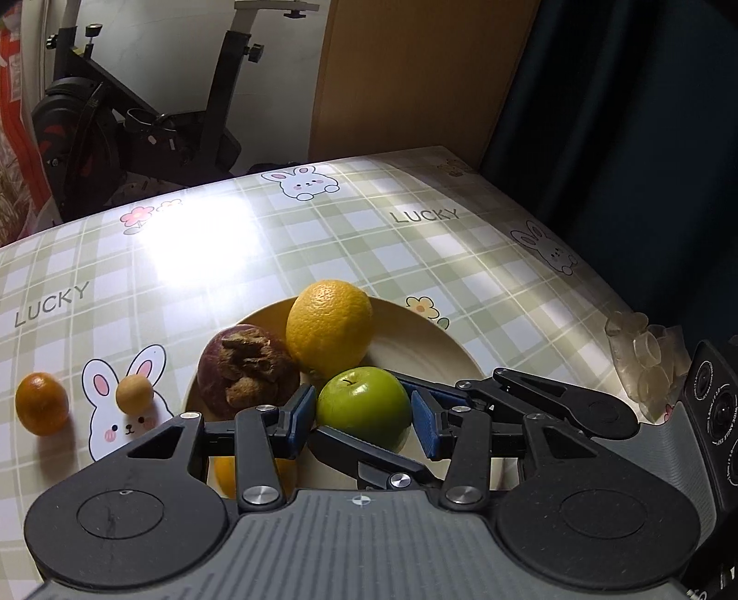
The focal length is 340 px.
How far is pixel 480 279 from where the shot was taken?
0.329 meters

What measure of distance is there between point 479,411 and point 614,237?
0.434 m

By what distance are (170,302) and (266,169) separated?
1.052m

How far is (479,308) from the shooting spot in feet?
0.992

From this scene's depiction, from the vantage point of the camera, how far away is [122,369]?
0.204 meters

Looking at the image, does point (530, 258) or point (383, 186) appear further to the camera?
point (383, 186)

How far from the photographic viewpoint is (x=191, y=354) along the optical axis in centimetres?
22.6

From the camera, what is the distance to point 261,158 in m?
1.194

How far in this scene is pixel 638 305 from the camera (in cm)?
36.6

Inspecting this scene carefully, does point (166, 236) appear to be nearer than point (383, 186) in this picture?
Yes

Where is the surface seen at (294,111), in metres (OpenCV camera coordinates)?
(-0.244, -0.726, 1.088)

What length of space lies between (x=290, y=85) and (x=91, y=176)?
0.749 m

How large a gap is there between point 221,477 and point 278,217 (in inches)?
10.30

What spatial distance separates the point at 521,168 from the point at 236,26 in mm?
723

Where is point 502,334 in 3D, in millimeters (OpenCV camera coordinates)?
(124, 20, 287)

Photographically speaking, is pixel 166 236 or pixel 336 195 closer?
pixel 166 236

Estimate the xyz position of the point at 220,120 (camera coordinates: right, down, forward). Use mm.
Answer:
(-377, -511, 766)

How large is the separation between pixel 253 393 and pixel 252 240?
0.625 ft

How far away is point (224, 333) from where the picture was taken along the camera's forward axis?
0.183m

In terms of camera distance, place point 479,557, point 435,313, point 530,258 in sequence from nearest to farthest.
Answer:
1. point 479,557
2. point 435,313
3. point 530,258

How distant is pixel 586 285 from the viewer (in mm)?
363

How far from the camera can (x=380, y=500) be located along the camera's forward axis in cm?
6.0

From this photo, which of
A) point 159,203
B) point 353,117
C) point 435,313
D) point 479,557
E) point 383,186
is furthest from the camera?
point 353,117
